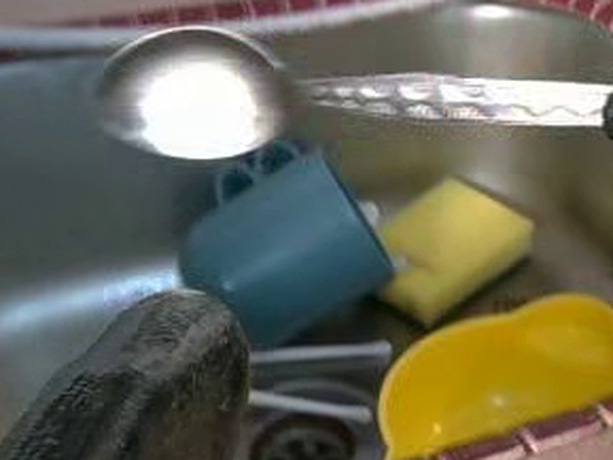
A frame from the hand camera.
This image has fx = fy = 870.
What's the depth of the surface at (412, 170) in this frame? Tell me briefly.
Somewhere near 522mm.

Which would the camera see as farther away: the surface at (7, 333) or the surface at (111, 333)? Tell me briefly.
The farther one is the surface at (7, 333).

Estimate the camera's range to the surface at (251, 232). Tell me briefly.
Looks like 431mm.

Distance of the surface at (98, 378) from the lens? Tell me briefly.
It's 79mm away.

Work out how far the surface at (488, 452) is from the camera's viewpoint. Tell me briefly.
It's roughly 181mm from the lens.

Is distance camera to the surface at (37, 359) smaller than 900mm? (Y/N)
Y.

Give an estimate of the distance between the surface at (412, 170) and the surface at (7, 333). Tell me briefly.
Around 241mm, point to point.

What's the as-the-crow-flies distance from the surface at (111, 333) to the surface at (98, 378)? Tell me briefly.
That's roughly 11mm.

